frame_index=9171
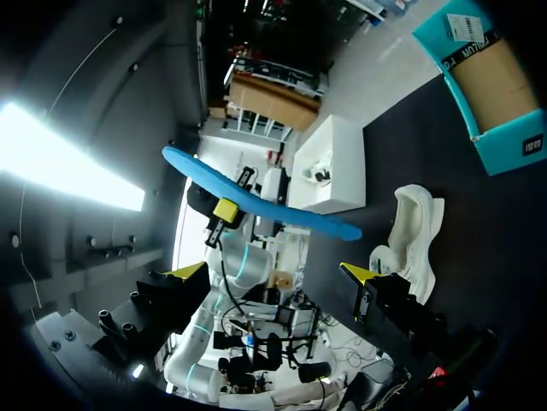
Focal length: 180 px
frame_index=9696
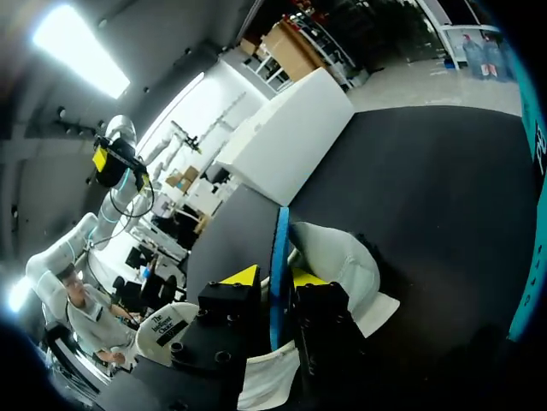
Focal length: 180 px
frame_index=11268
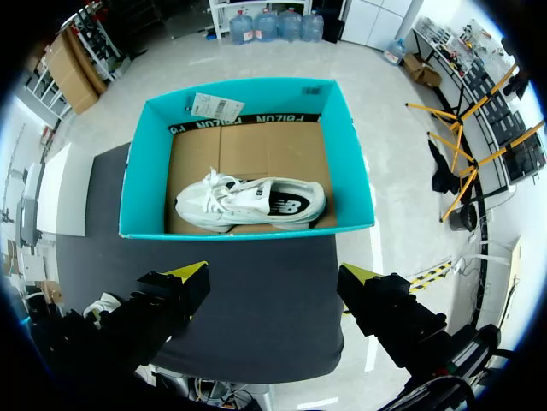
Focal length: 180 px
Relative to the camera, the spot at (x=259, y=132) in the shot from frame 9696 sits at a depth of 298 millimetres.
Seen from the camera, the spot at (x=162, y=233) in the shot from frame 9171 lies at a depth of 4219 millimetres.
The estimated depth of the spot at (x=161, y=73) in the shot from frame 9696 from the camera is 2883 millimetres.
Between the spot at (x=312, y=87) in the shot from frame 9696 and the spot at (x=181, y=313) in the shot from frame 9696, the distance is 414 millimetres.
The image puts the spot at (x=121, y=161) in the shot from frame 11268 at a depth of 411 millimetres.
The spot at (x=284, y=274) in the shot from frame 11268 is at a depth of 358 millimetres.
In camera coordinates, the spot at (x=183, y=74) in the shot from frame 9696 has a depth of 3355 millimetres.
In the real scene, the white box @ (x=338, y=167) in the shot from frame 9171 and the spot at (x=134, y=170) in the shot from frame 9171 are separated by 3909 millimetres, point to point.
